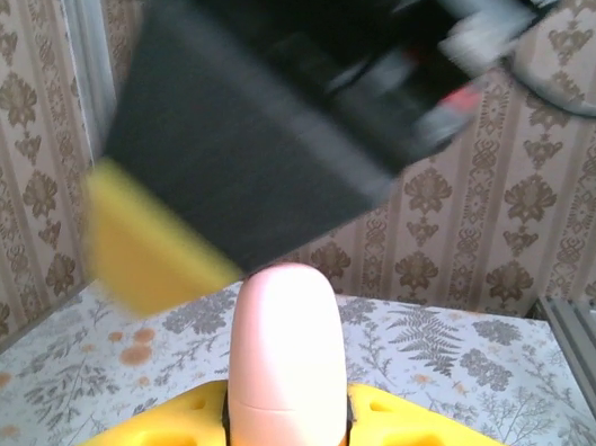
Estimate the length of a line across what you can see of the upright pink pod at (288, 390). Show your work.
Real span ≈ 1.9 cm
Endpoints: (228, 390), (347, 390)
Span in the image = 347 - 228 = 119 px
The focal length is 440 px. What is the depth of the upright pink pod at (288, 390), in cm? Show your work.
Depth = focal length × real span / span in the image = 440 × 1.9 / 119 = 7.0 cm
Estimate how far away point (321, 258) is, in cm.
75.4
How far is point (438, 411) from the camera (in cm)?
47.4
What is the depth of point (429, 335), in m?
0.596
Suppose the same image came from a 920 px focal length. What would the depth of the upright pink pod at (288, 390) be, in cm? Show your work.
Depth = focal length × real span / span in the image = 920 × 1.9 / 119 = 14.7 cm
